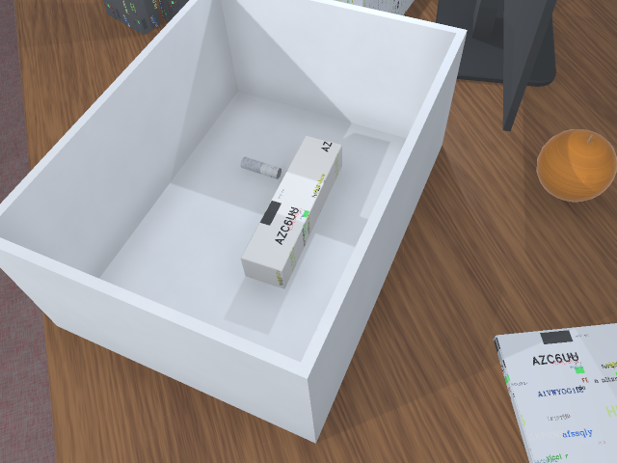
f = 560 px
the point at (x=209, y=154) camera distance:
72 centimetres
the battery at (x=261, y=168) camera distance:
68 centimetres
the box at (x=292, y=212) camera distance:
61 centimetres
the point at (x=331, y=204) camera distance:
66 centimetres
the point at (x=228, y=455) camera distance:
51 centimetres
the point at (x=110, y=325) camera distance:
49 centimetres
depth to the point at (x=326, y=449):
51 centimetres
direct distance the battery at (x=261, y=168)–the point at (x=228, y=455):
33 centimetres
